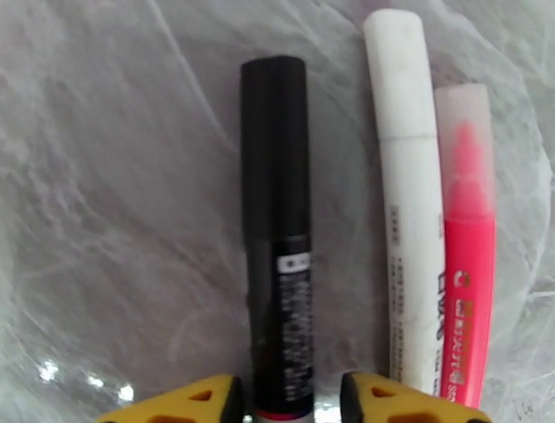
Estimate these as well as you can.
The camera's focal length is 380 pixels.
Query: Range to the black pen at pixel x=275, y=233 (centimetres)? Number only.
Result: 7.8
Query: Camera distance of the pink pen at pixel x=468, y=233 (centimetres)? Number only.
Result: 9.0
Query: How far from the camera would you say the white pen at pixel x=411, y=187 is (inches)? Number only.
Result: 3.3
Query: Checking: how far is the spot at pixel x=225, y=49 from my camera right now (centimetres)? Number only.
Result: 8.5
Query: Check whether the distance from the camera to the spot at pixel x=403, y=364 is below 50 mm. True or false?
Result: False
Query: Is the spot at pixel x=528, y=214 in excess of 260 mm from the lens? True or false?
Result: False
